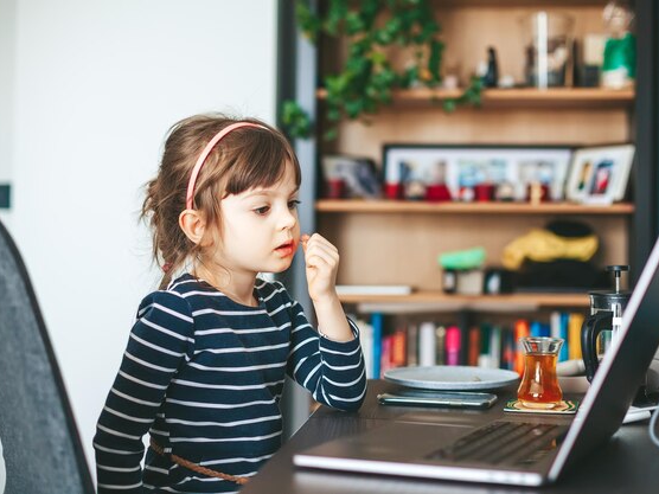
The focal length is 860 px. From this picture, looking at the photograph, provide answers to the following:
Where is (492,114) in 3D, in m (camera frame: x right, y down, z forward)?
(0.64, -0.52, 3.38)

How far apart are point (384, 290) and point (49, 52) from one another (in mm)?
1473

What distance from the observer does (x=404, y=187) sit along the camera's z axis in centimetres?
329

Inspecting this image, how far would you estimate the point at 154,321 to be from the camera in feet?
4.00

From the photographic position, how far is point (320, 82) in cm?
316

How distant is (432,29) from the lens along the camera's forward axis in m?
3.05

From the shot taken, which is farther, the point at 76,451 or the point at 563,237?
the point at 563,237

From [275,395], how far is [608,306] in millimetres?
535

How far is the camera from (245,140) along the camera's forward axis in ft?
4.55

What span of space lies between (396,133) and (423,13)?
1.70 ft

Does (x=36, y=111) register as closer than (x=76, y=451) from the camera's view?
No

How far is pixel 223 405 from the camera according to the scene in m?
1.27

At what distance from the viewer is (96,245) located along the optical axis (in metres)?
3.04

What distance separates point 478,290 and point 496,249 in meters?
0.31

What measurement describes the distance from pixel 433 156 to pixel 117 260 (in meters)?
1.25

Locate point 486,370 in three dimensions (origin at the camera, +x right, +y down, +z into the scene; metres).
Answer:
(0.27, 0.21, 1.48)

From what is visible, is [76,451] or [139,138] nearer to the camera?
[76,451]

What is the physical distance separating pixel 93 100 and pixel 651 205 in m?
2.00

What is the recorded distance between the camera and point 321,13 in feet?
10.5

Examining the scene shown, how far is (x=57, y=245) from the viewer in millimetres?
3046

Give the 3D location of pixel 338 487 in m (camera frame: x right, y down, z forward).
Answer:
(0.01, 0.23, 0.81)
